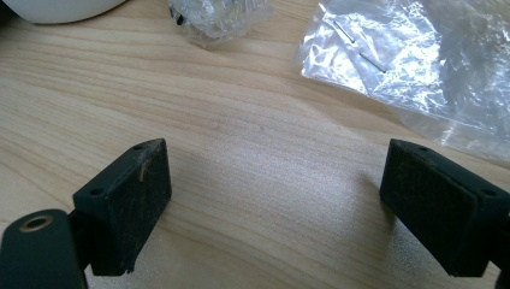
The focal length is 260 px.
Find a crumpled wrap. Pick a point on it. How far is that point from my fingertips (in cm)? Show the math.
Where the fingertips would meet: pixel (275, 164), depth ~ 11.2 cm
Crumpled wrap: pixel (217, 18), depth ~ 12.4 cm
Ahead = object depth - fingertip depth = 12.4 - 11.2 = 1.2 cm
Right of the fingertips ~ -2.7 cm
Down from the fingertips ~ -6.9 cm
Straight-line distance = sqrt(ahead**2 + right**2 + down**2) = sqrt(1.2**2 + (-2.7)**2 + (-6.9)**2) = 7.5 cm
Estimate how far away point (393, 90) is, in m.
0.12
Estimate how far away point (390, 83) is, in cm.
12.1
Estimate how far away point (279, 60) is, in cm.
13.2
